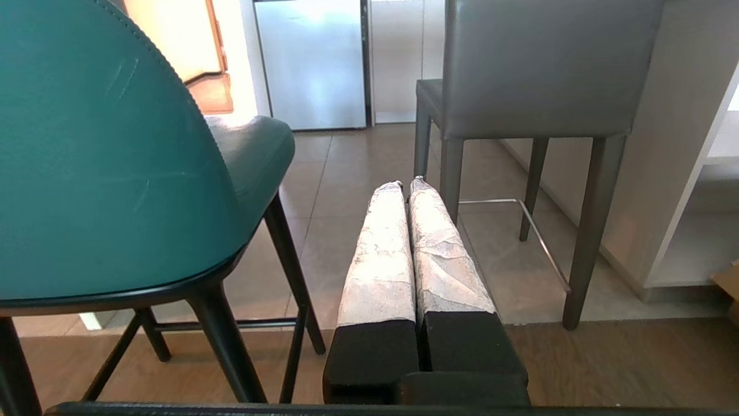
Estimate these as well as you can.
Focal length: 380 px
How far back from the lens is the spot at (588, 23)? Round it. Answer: About 66 centimeters.
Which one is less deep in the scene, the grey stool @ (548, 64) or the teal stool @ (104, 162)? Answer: The teal stool.
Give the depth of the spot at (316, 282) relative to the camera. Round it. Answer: About 123 centimeters.
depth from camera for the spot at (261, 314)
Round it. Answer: About 111 centimeters.
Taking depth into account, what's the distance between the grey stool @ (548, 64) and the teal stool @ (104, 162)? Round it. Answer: About 71 centimeters.
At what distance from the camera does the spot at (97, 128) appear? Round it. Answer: About 26 centimeters.
